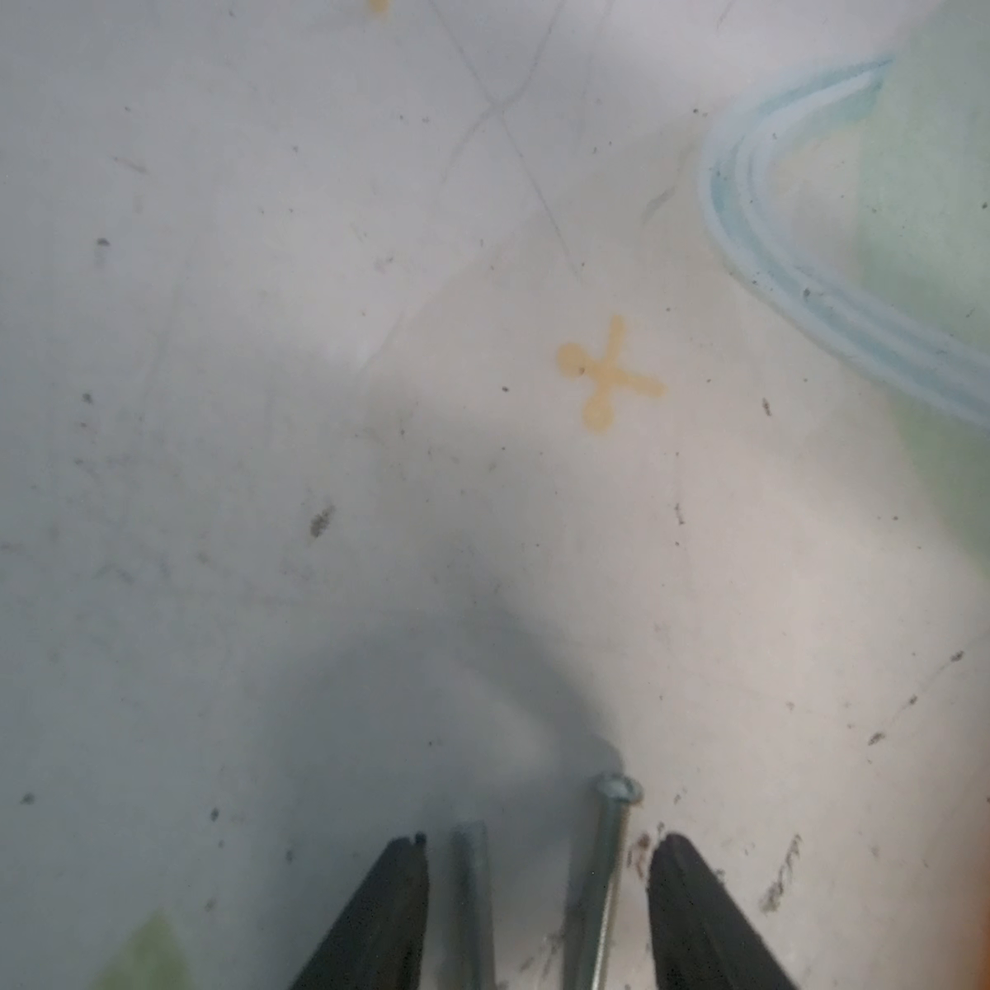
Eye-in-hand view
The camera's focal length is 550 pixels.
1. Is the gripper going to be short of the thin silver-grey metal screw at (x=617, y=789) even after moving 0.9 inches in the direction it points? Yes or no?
no
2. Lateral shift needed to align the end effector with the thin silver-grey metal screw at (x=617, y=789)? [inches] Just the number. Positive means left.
-0.6
